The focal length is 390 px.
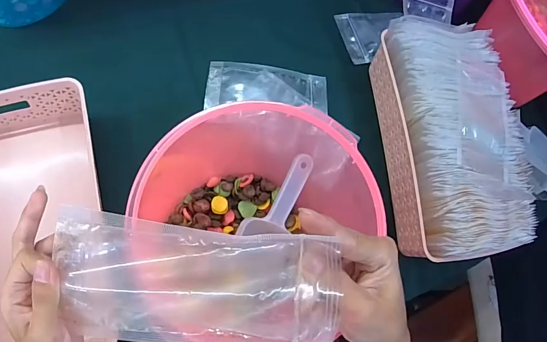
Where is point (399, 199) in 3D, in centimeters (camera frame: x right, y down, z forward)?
(17.5, 3.9, 50.7)

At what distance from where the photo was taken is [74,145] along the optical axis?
0.446m

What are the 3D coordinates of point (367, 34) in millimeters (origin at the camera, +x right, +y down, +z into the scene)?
(164, -216, 588)

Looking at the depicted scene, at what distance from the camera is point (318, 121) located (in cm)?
33.0

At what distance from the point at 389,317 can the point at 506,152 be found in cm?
37.0

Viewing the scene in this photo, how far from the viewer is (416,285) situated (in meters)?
0.532

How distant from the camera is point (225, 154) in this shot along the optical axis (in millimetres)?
475

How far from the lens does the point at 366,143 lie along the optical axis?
53.9cm

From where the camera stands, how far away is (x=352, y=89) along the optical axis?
55.9 cm

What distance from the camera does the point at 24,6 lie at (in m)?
0.439

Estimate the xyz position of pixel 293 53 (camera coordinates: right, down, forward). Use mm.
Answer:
(35, -173, 555)

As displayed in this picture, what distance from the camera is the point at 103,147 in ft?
1.503

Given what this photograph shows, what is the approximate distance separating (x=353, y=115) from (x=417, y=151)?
122mm

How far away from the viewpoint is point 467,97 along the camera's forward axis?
1.545 ft
